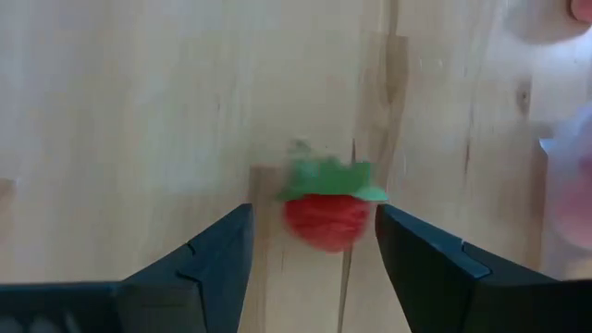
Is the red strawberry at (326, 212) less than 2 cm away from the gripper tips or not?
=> Yes.
